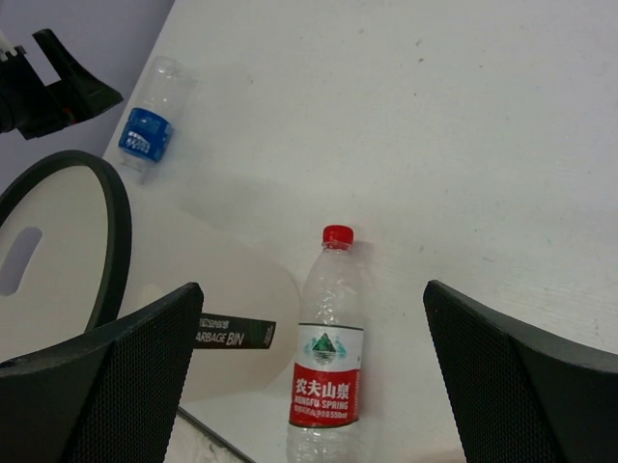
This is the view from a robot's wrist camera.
Am I, at my fingertips, closer than 400 millimeters to the bottle at pixel 323,429? True or false?
true
